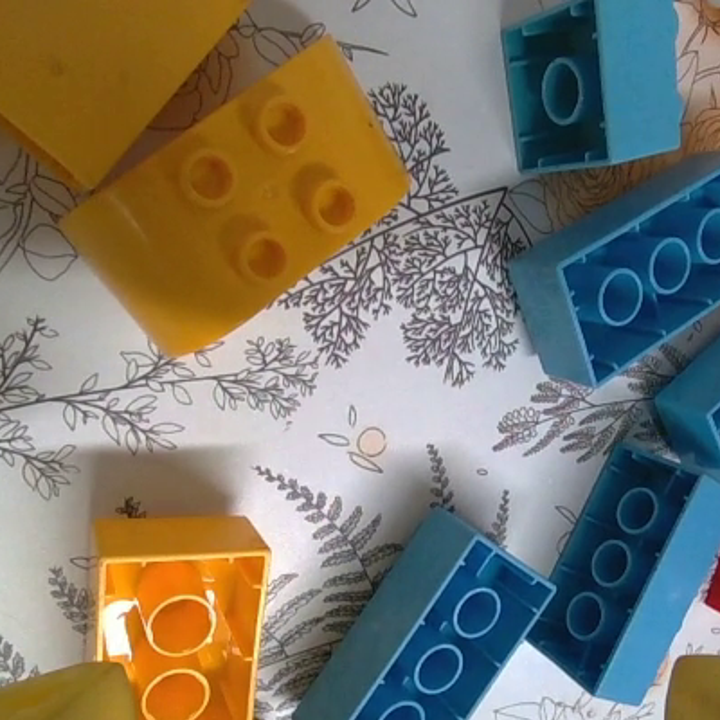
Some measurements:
Assuming x increases rightward, does the orange-yellow lego at (209, 229) have a smaller x-coordinate than the image's centre pixel?
Yes.

If this photo were mirrored left-to-right, would the blue brick at (413, 666) appear on the right or left of the orange-yellow lego at (209, 229)?
Left.

